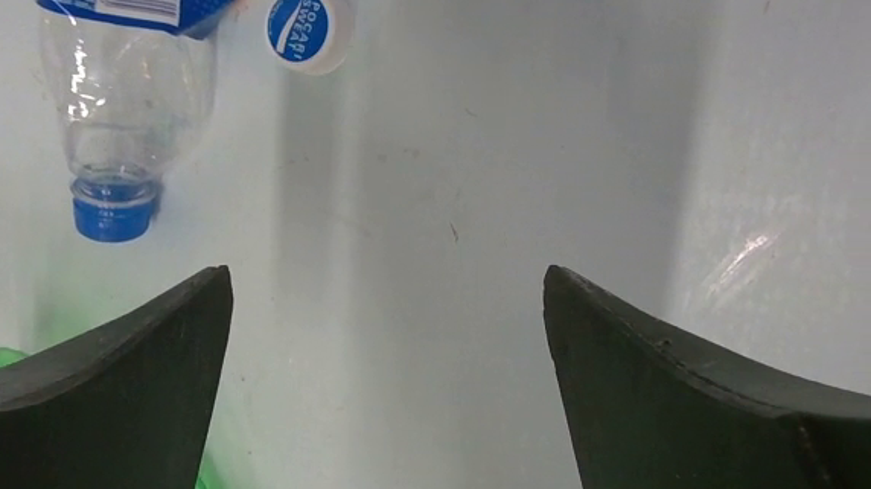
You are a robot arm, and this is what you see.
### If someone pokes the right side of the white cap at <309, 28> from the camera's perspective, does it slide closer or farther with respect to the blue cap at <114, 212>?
Closer.

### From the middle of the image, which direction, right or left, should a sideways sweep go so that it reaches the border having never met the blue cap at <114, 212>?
Right.

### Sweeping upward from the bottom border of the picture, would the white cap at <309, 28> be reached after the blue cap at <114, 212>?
Yes.

